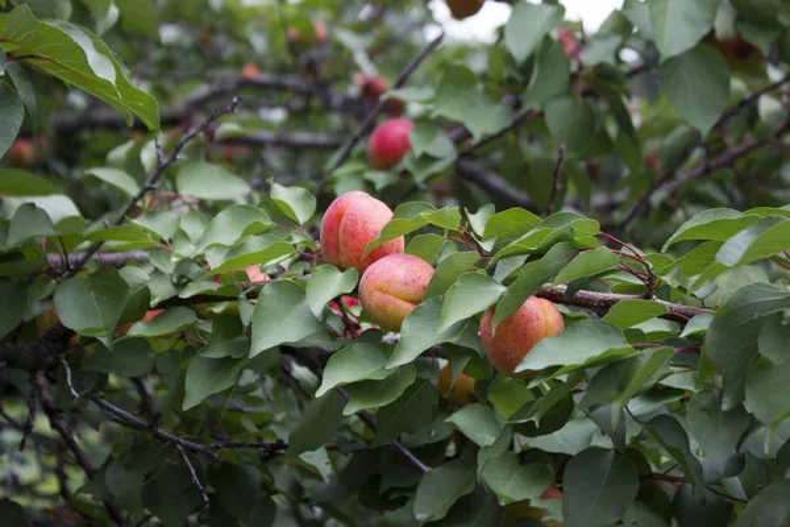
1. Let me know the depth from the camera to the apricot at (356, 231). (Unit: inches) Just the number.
31.1
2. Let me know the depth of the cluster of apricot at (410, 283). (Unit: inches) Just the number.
29.3
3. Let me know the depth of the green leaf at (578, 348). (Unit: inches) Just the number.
26.6
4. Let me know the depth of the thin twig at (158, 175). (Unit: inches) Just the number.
36.2
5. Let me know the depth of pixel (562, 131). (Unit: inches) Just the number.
44.1
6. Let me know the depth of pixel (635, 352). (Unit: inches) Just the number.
26.8
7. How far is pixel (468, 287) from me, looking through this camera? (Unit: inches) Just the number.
27.5
